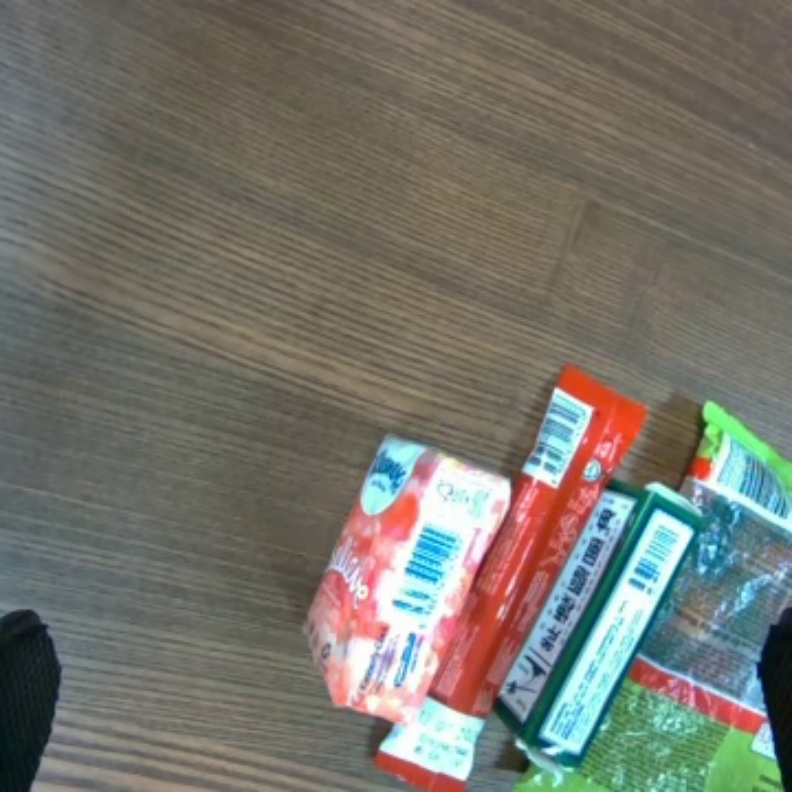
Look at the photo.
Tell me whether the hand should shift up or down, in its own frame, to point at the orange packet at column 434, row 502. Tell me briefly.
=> You'd move down.
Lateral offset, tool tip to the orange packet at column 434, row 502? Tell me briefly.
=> Approximately 6 mm right.
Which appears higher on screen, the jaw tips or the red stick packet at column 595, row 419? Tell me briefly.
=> The red stick packet at column 595, row 419 is higher in the image.
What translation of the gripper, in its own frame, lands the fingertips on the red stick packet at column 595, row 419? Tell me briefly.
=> Move 65 mm right, 46 mm down and 154 mm forward.
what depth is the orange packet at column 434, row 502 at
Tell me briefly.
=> I'd say 192 mm.
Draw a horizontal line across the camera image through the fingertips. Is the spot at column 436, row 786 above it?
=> No.
